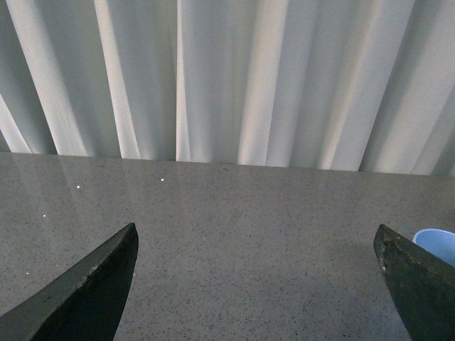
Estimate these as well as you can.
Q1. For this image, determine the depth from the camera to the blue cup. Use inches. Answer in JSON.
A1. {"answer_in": 13.9}

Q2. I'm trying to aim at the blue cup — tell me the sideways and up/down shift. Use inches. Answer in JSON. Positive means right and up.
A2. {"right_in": 10.2, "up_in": -7.1}

